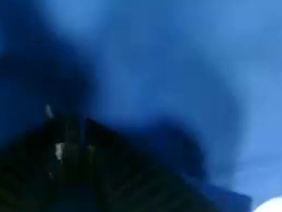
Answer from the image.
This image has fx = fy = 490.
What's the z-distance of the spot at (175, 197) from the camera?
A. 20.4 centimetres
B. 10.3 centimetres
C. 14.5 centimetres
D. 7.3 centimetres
B.
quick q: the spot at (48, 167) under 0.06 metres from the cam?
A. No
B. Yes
A.
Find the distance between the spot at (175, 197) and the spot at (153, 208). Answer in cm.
0.6 centimetres
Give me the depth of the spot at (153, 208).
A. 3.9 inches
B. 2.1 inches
A.
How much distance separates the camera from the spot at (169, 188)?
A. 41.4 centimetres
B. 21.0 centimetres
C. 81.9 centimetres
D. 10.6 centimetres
D.
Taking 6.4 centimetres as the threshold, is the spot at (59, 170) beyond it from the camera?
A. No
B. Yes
B.
